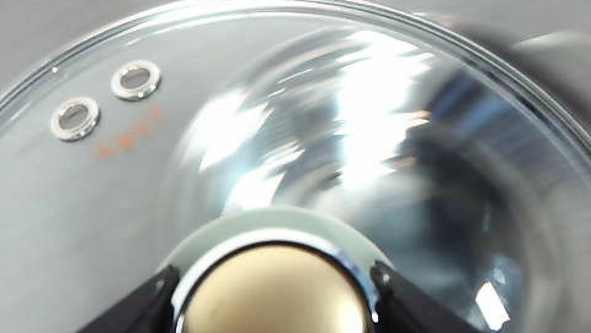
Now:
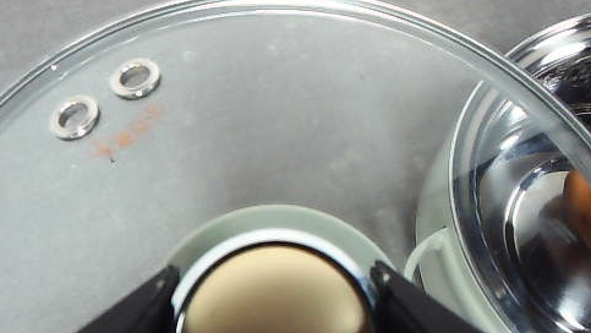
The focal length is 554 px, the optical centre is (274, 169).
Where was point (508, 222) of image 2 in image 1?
hidden
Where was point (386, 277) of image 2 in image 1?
on the gripper
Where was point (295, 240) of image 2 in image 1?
moved
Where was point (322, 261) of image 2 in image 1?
moved
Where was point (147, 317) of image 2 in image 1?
on the gripper
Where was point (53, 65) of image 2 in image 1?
moved
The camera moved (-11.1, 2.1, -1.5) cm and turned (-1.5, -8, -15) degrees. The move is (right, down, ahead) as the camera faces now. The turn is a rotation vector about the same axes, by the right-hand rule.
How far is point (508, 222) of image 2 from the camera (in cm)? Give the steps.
Same point in image 1: hidden, so can't triangulate
Estimated depth: about 39.2 cm
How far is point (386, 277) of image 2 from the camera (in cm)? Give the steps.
Same point in image 1: it moves with the camera, so can't triangulate
Estimated depth: about 11.9 cm
